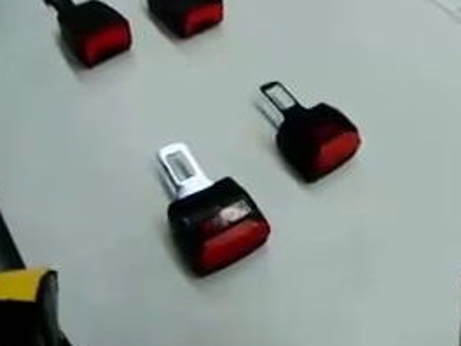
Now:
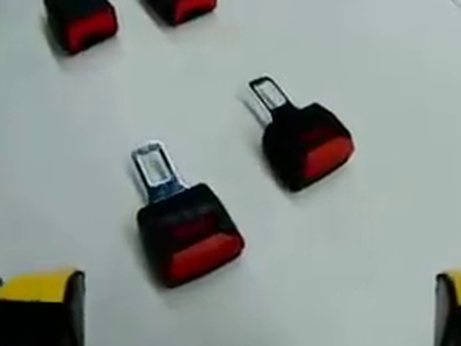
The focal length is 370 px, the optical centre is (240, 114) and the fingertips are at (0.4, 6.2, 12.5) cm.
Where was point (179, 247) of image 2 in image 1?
[210, 236]
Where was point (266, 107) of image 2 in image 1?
[277, 108]
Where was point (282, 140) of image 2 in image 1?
[294, 137]
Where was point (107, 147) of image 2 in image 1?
[129, 152]
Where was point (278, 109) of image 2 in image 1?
[289, 109]
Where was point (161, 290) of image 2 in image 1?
[193, 279]
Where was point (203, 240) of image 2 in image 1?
[232, 228]
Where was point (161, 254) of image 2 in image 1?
[192, 244]
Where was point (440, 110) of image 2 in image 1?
[436, 109]
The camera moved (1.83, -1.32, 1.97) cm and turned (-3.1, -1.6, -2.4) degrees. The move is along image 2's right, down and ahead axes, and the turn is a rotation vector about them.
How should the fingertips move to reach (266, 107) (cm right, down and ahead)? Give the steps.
Same point in image 1: (277, 108)
Lens distortion: small
Corrected for the turn = (277, 108) rotated by (3.1, 1.6, 2.4) degrees = (288, 90)
Shift in x = 288 - 266 = 22 px
Pixels from centre = 288 - 240 = 48 px
Depth = (focal length * move right - pixels from centre * move ahead) / shift = (370 * 1.83 - 48 * 1.97) / 22 = (677.1 - 94.56) / 22 = 582.54 / 22 = 26.5 cm
Right of the camera = (x - centre x) * depth / focal length = (266 - 240) * 26.5 / 370 = 1.9 cm
Down from the camera = (y - centre y) * depth / focal length = (107 - 114) * 26.5 / 370 = -0.5 cm
Offset = (right, down, depth) - fingertips = (1.9, -0.5, 26.5) - (0.4, 6.2, 12.5) = (1.5, -6.7, 14.0) cm
Between the fingers? no
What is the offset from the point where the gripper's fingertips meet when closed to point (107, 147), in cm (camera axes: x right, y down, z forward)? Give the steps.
Same point in image 1: (129, 152)
Lens distortion: too large to triangulate
Depth: about 23.7 cm
Right of the camera: about -9.0 cm
Down from the camera: about 2.2 cm
Offset = (right, down, depth) - fingertips = (-9.0, 2.2, 23.7) - (0.4, 6.2, 12.5) = (-9.4, -4.0, 11.2) cm
Between the fingers? no
